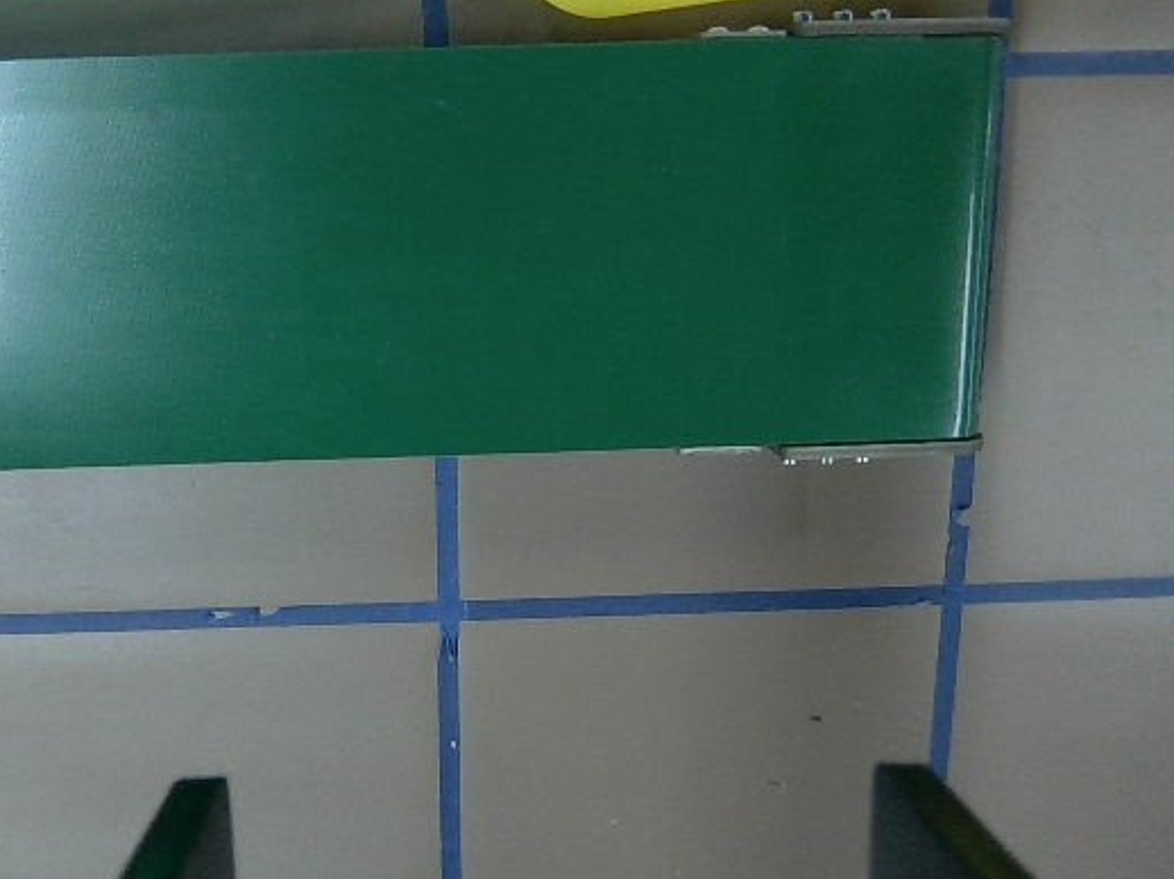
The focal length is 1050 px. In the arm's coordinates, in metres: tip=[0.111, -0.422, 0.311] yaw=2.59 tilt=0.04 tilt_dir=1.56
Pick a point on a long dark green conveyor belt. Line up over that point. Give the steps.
Long dark green conveyor belt: pixel (701, 243)
Going straight down, the gripper lands at: (480, 440)
Gap right in the image ≈ 0.081 m
Gap up in the image ≈ 0.085 m
Image right, in the arm's axes = (cos(yaw), sin(yaw)) = (cos(2.59), sin(2.59)) = (-0.852, 0.524)
Image up, in the arm's axes = (-sin(yaw), cos(yaw)) = (-0.524, -0.852)
Move = gap right × image right + gap up × image up = 0.081 × (-0.852, 0.524) + 0.085 × (-0.524, -0.852) = (-0.114, -0.030) m
Goal = tip + move = (0.111, -0.422) + (-0.114, -0.030) = (-0.003, -0.452) m
Length of the move = √((-0.114)² + (-0.030)²) = 0.118 m
Lined up to begin with (within 0.02 m)? 0.118 ≥ 0.02, so no
